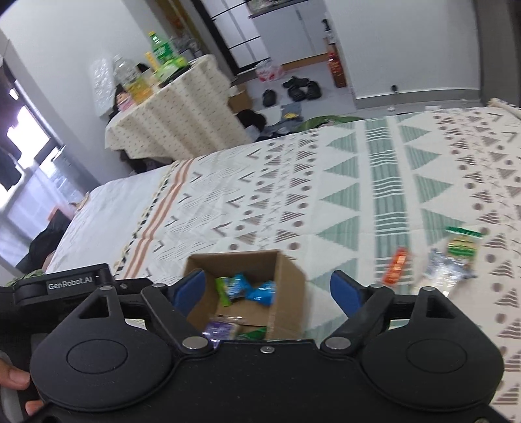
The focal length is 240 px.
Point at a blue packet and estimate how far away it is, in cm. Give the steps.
Location: (264, 294)
Endpoints: (258, 302), (265, 282)
Size in the image = √((265 − 258)² + (302 − 282)²) = 21 px
Actual size ≈ 2.9 cm
Distance from the camera = focal length × actual size ÷ size in the image = 240 × 2.9 ÷ 21 = 33.1 cm
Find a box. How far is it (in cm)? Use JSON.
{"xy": [259, 266], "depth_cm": 31.7}
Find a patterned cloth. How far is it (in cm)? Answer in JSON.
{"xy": [187, 121], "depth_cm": 85.1}
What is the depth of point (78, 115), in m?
1.194
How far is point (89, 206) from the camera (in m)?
1.022
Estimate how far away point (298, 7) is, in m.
1.746
